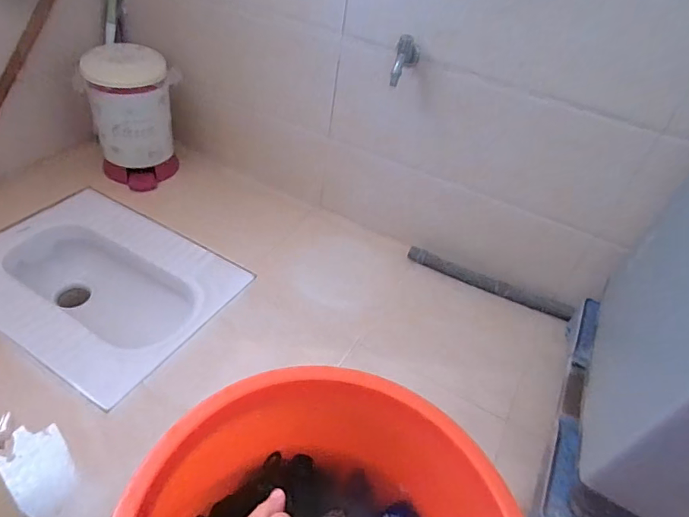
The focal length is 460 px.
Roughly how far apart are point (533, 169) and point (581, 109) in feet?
0.483

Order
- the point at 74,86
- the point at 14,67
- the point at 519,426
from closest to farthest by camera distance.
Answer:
the point at 519,426 → the point at 14,67 → the point at 74,86

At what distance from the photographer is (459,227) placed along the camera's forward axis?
1152mm

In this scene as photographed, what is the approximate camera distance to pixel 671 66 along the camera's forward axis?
31.56 inches

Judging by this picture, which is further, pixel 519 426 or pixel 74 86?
pixel 74 86

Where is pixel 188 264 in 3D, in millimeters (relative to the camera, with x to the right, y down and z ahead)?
(-386, 16, 1121)

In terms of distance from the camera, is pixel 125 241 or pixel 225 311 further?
pixel 125 241

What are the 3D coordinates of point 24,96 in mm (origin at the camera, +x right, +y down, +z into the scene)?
(-850, -431, 1184)

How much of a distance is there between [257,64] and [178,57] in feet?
0.933

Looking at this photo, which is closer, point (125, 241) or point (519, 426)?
point (519, 426)

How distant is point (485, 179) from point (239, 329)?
2.120ft

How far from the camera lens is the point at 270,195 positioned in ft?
4.390

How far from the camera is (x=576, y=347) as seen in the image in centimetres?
95.3

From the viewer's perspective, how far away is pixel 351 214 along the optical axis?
1269mm

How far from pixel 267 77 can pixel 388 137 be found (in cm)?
39.3

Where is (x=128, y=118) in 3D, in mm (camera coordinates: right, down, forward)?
(-565, -363, 1174)

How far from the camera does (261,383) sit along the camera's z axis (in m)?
0.494

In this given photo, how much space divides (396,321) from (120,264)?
0.718 metres

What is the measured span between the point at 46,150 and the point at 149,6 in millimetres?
507

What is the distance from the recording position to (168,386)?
2.773 feet

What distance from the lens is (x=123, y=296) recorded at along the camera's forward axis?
3.790 ft

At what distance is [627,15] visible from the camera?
807 mm

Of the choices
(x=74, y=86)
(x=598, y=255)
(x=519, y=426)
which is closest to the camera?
(x=519, y=426)
